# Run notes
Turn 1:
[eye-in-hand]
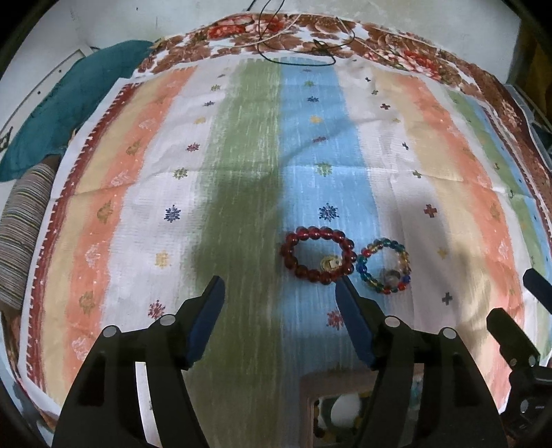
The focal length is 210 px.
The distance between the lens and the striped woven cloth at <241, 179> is 255 mm.
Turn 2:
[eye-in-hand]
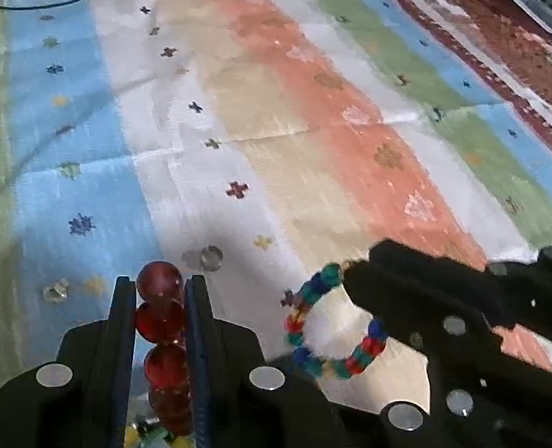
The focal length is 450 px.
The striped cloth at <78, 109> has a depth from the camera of 429 mm.
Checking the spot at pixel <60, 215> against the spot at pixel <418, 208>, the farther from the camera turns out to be the spot at pixel <418, 208>.
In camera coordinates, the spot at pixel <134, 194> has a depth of 382 mm.
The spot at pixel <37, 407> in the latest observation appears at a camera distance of 65 mm.
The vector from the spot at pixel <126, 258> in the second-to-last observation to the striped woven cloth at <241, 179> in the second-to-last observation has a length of 176 mm.
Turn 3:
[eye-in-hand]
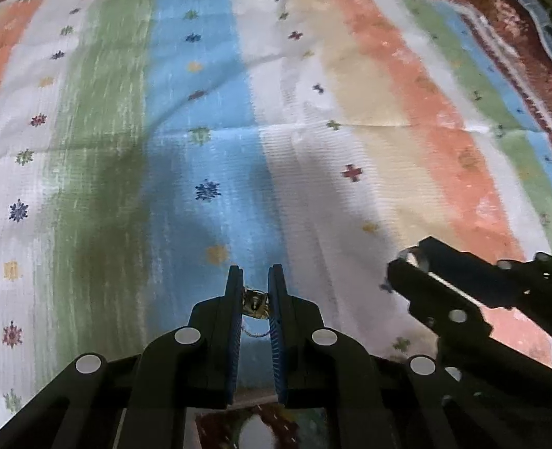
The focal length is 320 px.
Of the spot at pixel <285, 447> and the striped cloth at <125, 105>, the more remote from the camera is the striped cloth at <125, 105>.
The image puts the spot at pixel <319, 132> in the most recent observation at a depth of 323 mm.
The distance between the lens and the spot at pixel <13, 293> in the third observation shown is 198 mm.
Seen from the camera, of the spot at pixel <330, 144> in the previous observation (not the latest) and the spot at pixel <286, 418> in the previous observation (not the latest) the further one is the spot at pixel <330, 144> in the previous observation (not the latest).
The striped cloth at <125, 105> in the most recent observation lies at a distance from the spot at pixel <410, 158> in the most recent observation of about 321 mm.
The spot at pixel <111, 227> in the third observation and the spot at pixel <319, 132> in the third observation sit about 224 mm from each other.
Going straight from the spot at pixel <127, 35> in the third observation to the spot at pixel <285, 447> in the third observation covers 489 mm.
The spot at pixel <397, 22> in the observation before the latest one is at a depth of 744 mm.
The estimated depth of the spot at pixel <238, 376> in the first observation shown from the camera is 159 mm.
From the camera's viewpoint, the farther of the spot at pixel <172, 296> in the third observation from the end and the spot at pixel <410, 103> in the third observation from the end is the spot at pixel <410, 103> in the third observation from the end.
